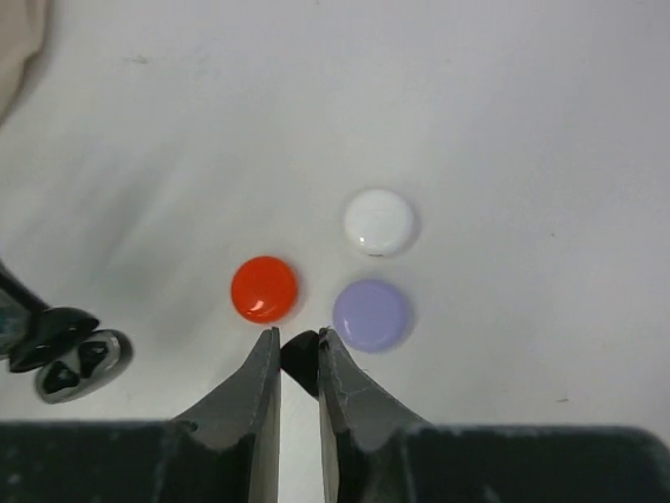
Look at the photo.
Teleop here, how wide is the lilac round plastic disc located at (371, 310) so I can set the jaws? Measure in meters. Reply in plain English.
The real width of the lilac round plastic disc located at (371, 310) is roughly 0.049m.
Give me the range from the camera to the red disc located at (264, 284). Measure in meters. Reply in plain English.
Relative to the camera, the red disc located at (264, 284) sits at a depth of 0.324m.
What's the grasp width for the red disc located at (264, 284)? Measure in meters. Reply in plain English.
The real-world width of the red disc located at (264, 284) is close to 0.048m.
Camera distance of the lilac round plastic disc located at (371, 310)? Measure in meters. Reply in plain English.
The camera sees the lilac round plastic disc located at (371, 310) at a depth of 0.303m.
